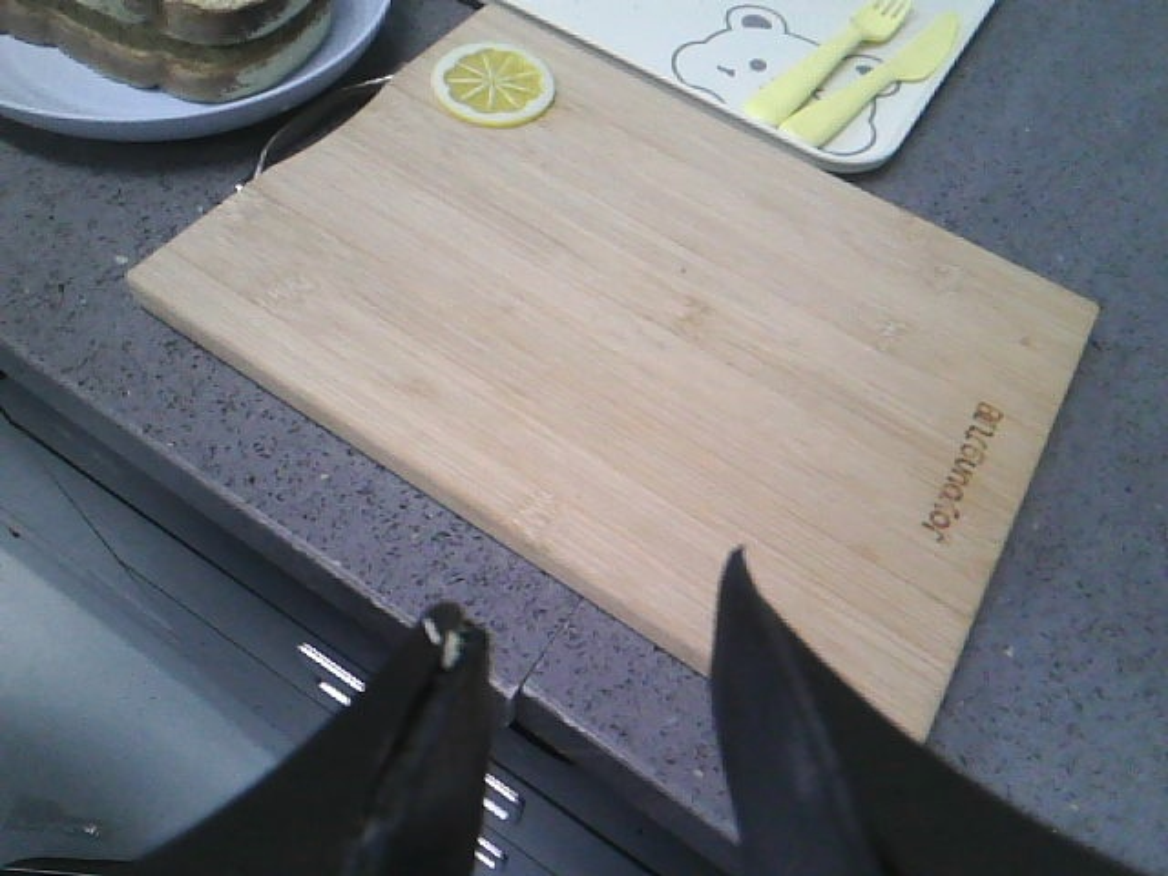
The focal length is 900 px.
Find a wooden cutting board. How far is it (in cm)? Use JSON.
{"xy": [639, 338], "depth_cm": 35.9}
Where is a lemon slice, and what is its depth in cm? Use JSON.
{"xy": [493, 83], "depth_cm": 42.8}
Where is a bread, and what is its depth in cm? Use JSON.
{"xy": [123, 37], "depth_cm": 40.8}
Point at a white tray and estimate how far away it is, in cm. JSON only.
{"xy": [696, 44], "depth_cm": 49.1}
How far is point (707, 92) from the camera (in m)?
0.469
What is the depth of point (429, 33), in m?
0.476
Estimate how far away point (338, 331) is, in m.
0.345
